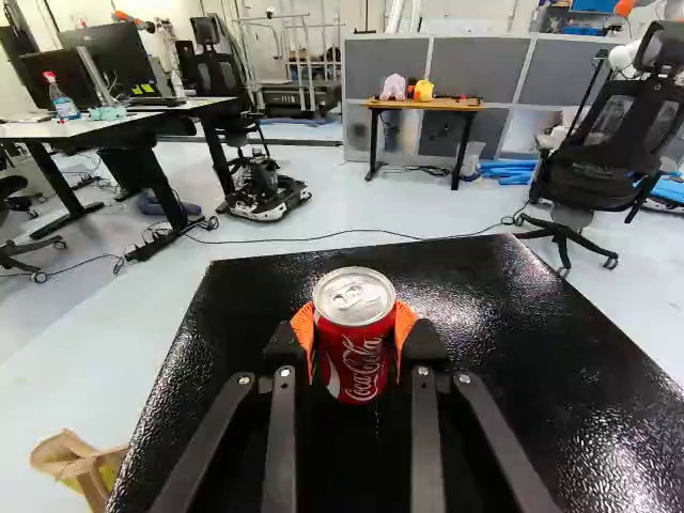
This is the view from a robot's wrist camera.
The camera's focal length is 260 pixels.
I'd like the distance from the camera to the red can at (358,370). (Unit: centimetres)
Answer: 17.9 centimetres
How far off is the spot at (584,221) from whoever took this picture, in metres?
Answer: 1.569 metres
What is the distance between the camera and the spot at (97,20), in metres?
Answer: 4.649 metres
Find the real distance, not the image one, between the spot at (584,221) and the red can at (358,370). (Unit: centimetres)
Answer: 203.7 centimetres
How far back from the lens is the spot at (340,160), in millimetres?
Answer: 3198 millimetres
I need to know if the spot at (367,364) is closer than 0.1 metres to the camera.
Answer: no
